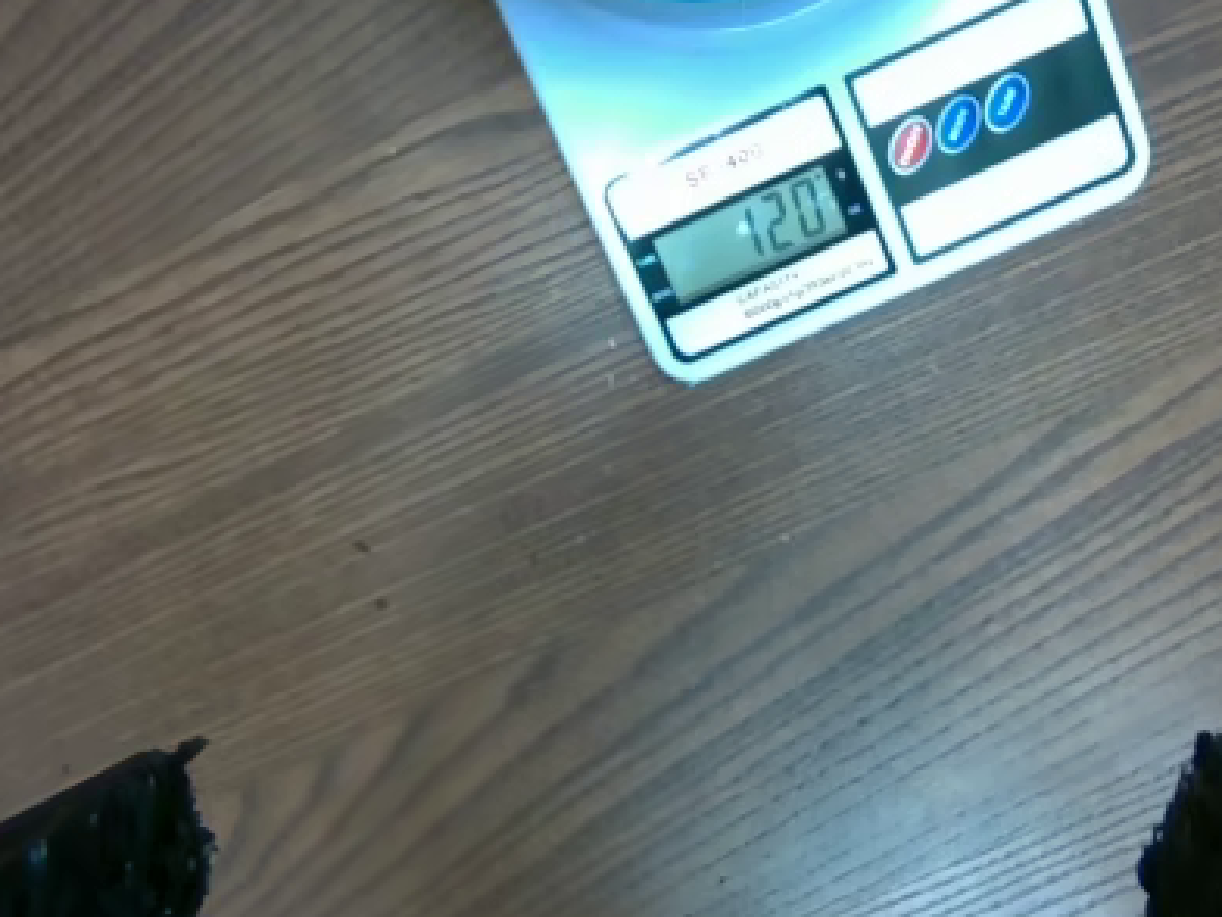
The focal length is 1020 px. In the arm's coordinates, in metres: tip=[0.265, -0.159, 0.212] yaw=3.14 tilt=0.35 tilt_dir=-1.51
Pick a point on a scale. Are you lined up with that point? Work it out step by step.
Scale: at (830, 135)
Where the gripper would land: (713, 491)
Gap right in the image ≈ 0.032 m
Gap up in the image ≈ 0.103 m
Image right, in the arm's axes = (cos(yaw), sin(yaw)) = (cos(3.14), sin(3.14)) = (-1.000, 0.002)
Image up, in the arm's axes = (-sin(yaw), cos(yaw)) = (-0.002, -1.000)
Move = gap right × image right + gap up × image up = 0.032 × (-1.000, 0.002) + 0.103 × (-0.002, -1.000) = (-0.032, -0.103) m
Target = tip + move = (0.265, -0.159) + (-0.032, -0.103) = (0.233, -0.262) m
Length of the move = √((-0.032)² + (-0.103)²) = 0.108 m
Lined up (within 0.02 m)? 0.108 ≥ 0.02, so no
